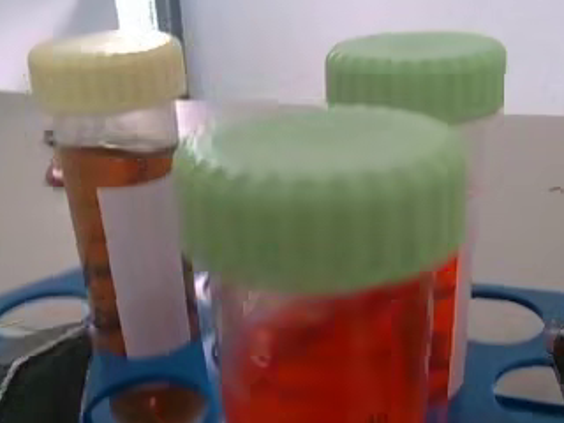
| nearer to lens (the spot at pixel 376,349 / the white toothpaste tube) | no white toothpaste tube in view |
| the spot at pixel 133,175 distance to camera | 166 millimetres |
